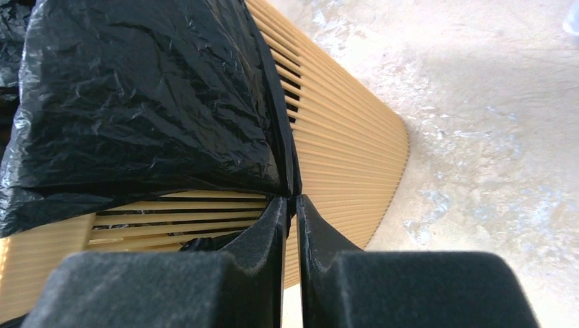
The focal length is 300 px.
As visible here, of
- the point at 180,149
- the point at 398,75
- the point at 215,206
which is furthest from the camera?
the point at 398,75

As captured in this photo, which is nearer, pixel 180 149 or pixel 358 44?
pixel 180 149

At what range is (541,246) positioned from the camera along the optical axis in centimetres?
23.4

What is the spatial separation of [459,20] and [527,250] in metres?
0.221

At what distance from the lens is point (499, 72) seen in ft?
0.867

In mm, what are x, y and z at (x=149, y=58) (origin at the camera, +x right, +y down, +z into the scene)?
(-52, -39, 104)

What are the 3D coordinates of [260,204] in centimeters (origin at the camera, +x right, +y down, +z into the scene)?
(-1.8, 1.9, 15.4)

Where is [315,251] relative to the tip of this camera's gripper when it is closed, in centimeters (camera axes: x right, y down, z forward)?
(0.7, -0.4, -7.0)

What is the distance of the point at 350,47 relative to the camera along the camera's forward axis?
1.214ft

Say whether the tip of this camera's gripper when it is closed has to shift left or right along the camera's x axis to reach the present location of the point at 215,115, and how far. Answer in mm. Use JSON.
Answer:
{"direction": "left", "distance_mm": 30}

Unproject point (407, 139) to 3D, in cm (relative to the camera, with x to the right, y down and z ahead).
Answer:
(11.7, -3.0, 30.9)

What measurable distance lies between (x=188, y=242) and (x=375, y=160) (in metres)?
0.175

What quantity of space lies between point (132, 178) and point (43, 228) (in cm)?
3.2

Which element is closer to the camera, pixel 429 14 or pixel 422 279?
pixel 422 279

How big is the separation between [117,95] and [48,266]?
0.208ft

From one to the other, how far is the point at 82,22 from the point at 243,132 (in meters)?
0.065

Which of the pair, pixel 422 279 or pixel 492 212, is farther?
pixel 492 212

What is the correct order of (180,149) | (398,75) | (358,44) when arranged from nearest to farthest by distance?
(180,149), (398,75), (358,44)

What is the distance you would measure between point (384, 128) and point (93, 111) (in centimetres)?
22.1

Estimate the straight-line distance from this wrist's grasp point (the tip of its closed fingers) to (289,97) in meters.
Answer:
0.068

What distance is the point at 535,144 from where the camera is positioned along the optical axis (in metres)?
0.243

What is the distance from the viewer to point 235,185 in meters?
0.129

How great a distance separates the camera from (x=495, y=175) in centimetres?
25.9

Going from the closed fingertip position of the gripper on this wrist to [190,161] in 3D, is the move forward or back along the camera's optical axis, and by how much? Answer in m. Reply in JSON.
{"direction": "back", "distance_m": 0.037}

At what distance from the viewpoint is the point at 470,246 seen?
0.266 meters

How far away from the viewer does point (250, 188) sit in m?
0.136

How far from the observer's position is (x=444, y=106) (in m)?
0.292
